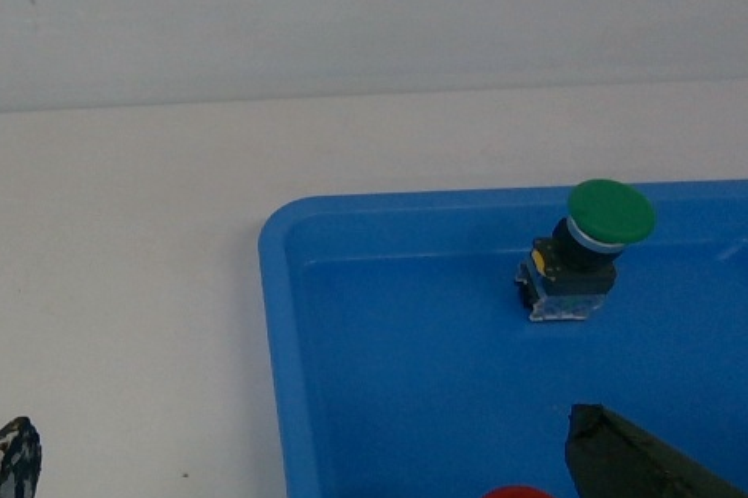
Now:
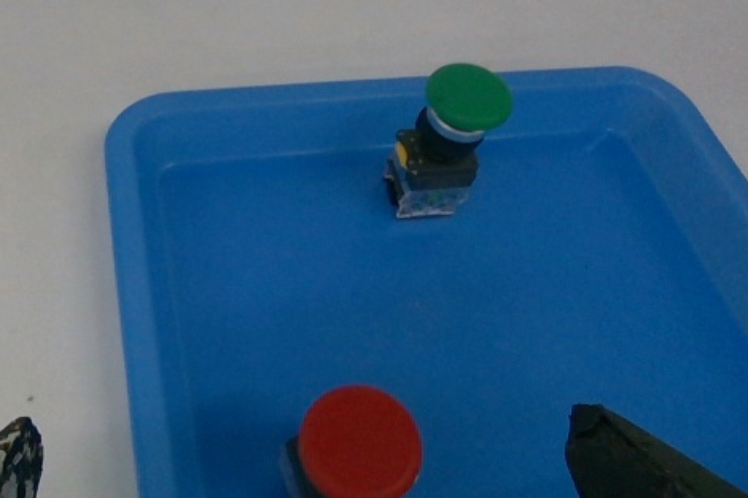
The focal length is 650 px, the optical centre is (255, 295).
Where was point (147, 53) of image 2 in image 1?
[288, 159]
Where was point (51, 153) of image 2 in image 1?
[204, 247]
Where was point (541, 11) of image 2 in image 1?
[664, 124]
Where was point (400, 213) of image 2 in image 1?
[533, 316]
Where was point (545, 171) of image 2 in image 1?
[678, 279]
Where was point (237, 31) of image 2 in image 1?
[370, 140]
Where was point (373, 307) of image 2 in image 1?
[510, 407]
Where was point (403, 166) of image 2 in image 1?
[540, 272]
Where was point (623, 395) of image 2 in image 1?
out of view
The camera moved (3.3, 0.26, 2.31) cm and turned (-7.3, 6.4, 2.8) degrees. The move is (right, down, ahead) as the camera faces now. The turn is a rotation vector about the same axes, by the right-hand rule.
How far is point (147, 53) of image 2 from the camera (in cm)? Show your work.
Match in image 1: (288, 159)
Lens distortion: small
Corrected for the turn = (288, 159) rotated by (7.3, -6.4, -2.8) degrees = (206, 70)
Disparity in x = 206 − 147 = 59 px
Pixels from centre = 206 − 255 = -49 px
Depth = (focal length × move right − pixels from centre × move ahead) ÷ disparity = (650 × 3.3 − (-49) × 2.31) ÷ 59 = (2145 − (-113.19)) ÷ 59 = 2258.19 ÷ 59 = 38.3 cm
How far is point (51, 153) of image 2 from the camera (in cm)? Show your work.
Match in image 1: (204, 247)
Lens distortion: small
Corrected for the turn = (204, 247) rotated by (7.3, -6.4, -2.8) degrees = (124, 165)
Disparity in x = 124 − 51 = 73 px
Pixels from centre = 124 − 255 = -131 px
Depth = (focal length × move right − pixels from centre × move ahead) ÷ disparity = (650 × 3.3 − (-131) × 2.31) ÷ 73 = (2145 − (-302.61)) ÷ 73 = 2447.61 ÷ 73 = 33.5 cm
